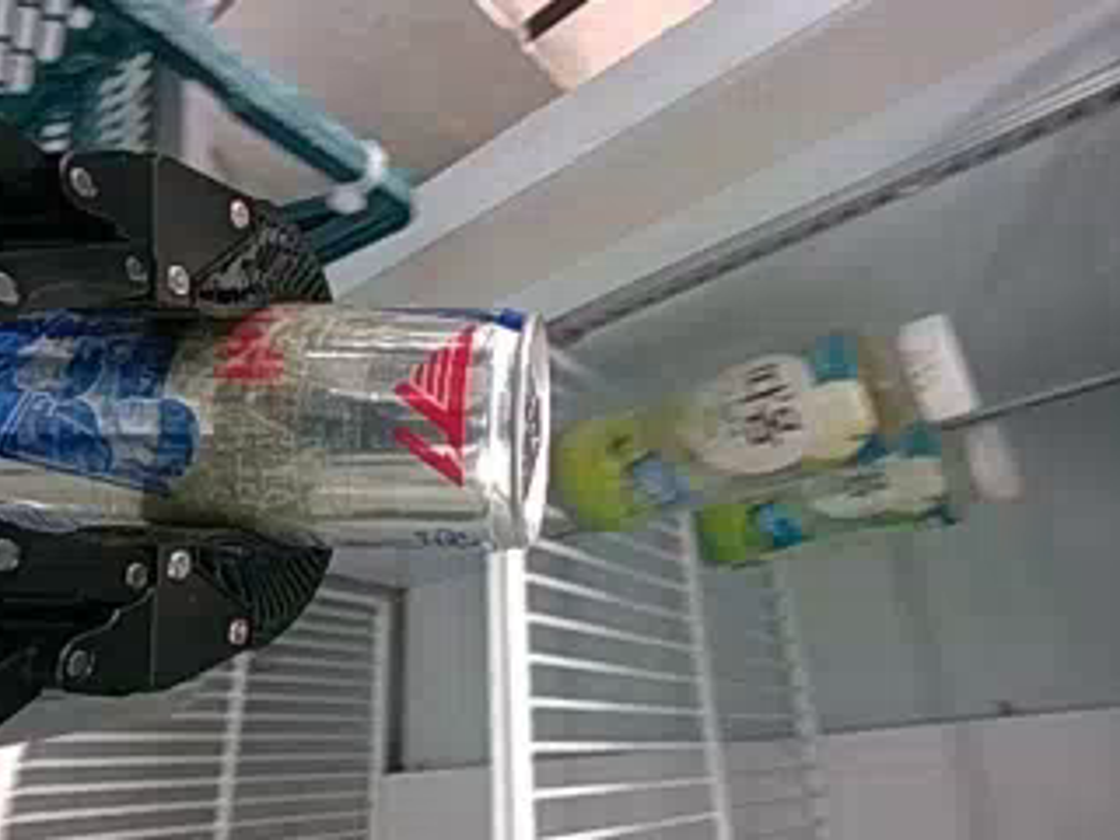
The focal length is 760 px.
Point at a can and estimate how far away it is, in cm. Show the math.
Position in the image: (309, 425)
Edge pixels: (241, 525), (247, 315)
Span in pixels = sqrt((247 - 241)**2 + (525 - 315)**2) = 210 px
True span ~ 4.2 cm
Depth = focal length * true span / span in pixels = 760 * 4.2 / 210 = 15.2 cm
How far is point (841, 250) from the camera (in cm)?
34.2
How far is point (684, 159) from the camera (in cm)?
29.0
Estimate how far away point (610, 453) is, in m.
0.337
